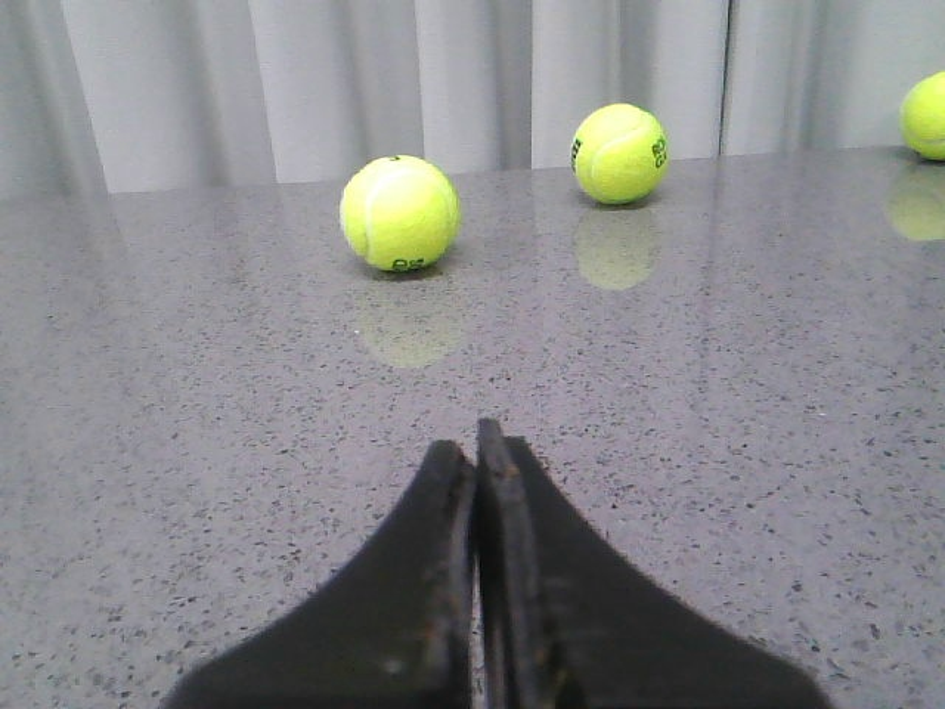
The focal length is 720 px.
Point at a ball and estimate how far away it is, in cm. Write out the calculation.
Position in the image: (399, 210)
Endpoints: (340, 213), (459, 213)
Apparent size = 459 - 340 = 119 px
Physical size ≈ 7.2 cm
Distance from the camera = focal length × physical size / apparent size = 720 × 7.2 / 119 = 43.6 cm
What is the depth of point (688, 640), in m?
0.065
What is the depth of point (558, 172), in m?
0.648
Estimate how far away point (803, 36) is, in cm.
61.2
